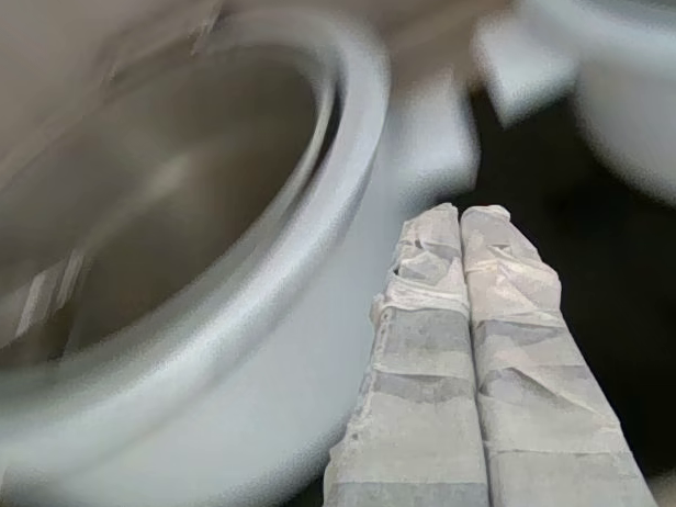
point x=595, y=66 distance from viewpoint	33.1 cm
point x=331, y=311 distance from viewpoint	33.8 cm
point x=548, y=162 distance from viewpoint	43.9 cm
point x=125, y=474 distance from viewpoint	33.2 cm
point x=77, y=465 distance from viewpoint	31.8 cm
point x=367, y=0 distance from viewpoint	59.2 cm
